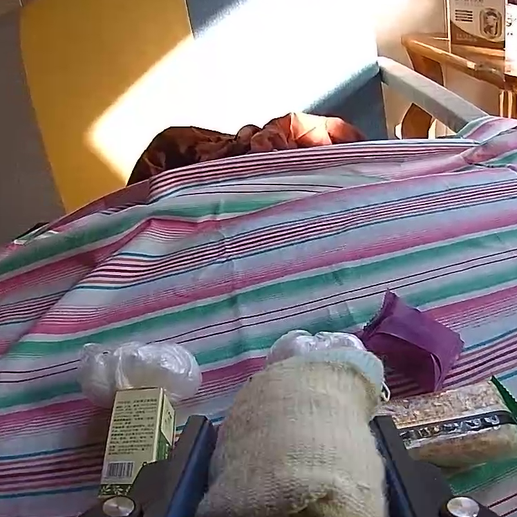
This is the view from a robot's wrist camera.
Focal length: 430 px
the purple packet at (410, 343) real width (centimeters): 4
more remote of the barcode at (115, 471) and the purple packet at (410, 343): purple packet
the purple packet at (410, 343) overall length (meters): 0.06
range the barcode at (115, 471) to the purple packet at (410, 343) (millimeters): 176
